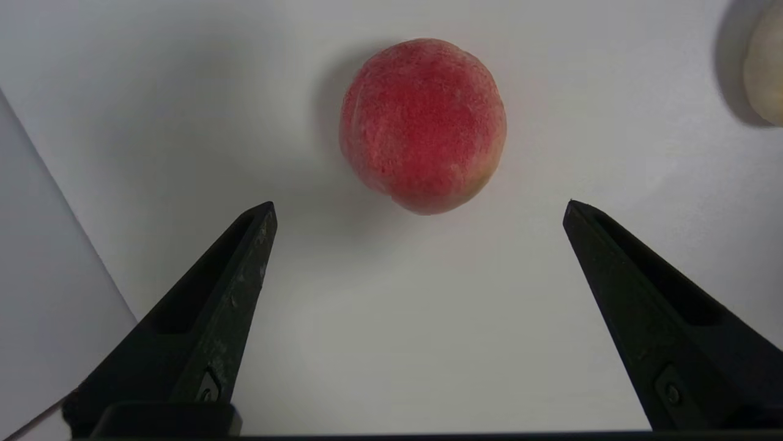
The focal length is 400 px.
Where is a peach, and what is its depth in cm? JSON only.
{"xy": [423, 125], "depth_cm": 14.3}
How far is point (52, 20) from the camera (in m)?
0.244
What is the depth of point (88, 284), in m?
0.263
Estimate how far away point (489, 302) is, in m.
0.231
